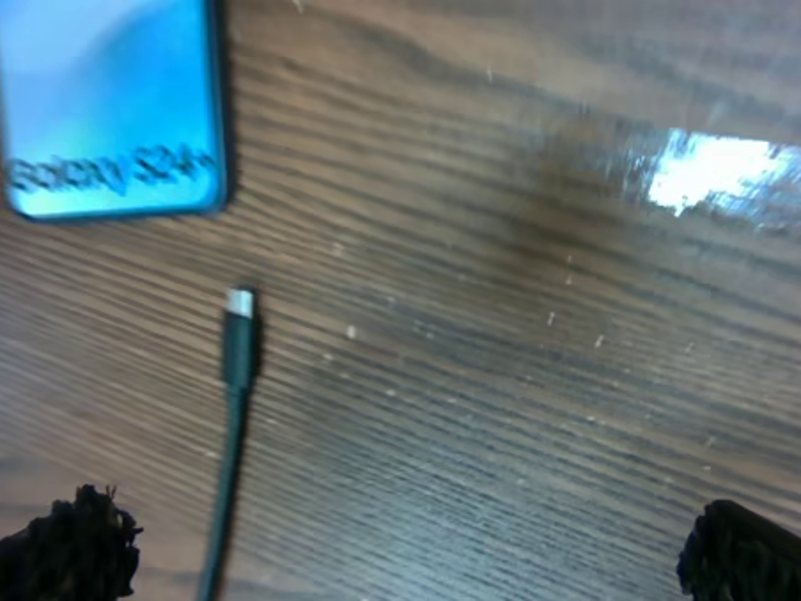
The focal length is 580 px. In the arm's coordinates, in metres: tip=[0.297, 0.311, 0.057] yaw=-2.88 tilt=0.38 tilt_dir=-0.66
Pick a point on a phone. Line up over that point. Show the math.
Phone: pixel (105, 64)
Where the gripper would land: (476, 419)
Offset right in the picture ≈ -0.103 m
Offset up in the picture ≈ 0.095 m
Picture right, in the arm's axes = (cos(yaw), sin(yaw)) = (cos(-2.88), sin(-2.88)) = (-0.966, -0.259)
Picture up, in the arm's axes = (-sin(yaw), cos(yaw)) = (0.259, -0.966)
Move = offset right × picture right + offset up × picture up = -0.103 × (-0.966, -0.259) + 0.095 × (0.259, -0.966) = (0.124, -0.065) m
Target = tip + move = (0.297, 0.311) + (0.124, -0.065) = (0.421, 0.246) m
Distance to move = √(0.124² + (-0.065)²) = 0.140 m
Lined up before the move (within 0.02 m)? 0.140 ≥ 0.02, so no
